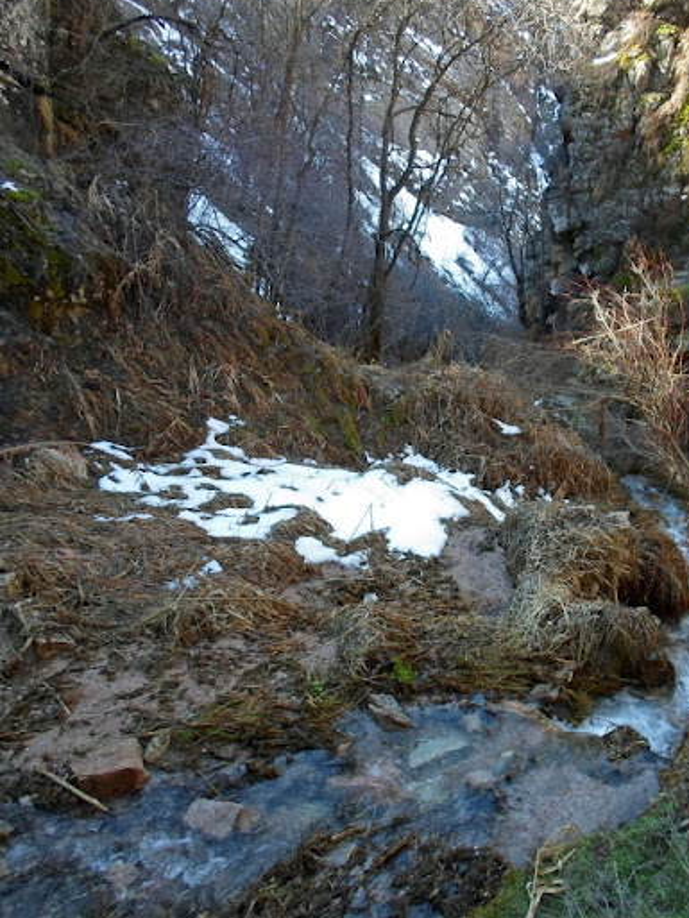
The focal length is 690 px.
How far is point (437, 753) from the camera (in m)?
2.94
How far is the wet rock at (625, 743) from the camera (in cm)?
318.3
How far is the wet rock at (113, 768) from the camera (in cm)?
231.4
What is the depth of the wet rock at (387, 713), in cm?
305.3
